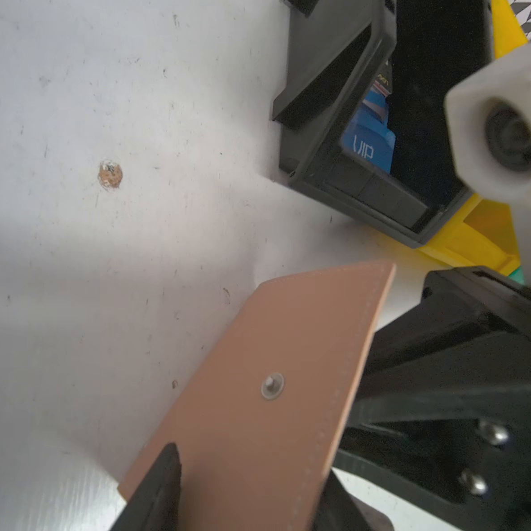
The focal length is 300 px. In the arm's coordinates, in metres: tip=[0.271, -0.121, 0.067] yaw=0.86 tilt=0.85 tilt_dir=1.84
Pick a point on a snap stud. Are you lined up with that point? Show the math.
Snap stud: at (272, 389)
Spot straight below the gripper: (223, 449)
Gap right in the picture ≈ 0.014 m
Gap up in the picture ≈ 0.017 m
Picture right, in the arm's axes = (cos(yaw), sin(yaw)) = (cos(0.86), sin(0.86)) = (0.652, 0.758)
Picture up, in the arm's axes = (-sin(yaw), cos(yaw)) = (-0.758, 0.652)
Move = gap right × picture right + gap up × picture up = 0.014 × (0.652, 0.758) + 0.017 × (-0.758, 0.652) = (-0.004, 0.022) m
Target = tip + move = (0.271, -0.121) + (-0.004, 0.022) = (0.267, -0.099) m
Distance to move = √((-0.004)² + 0.022²) = 0.022 m
Lined up (within 0.02 m)? 0.022 ≥ 0.02, so no
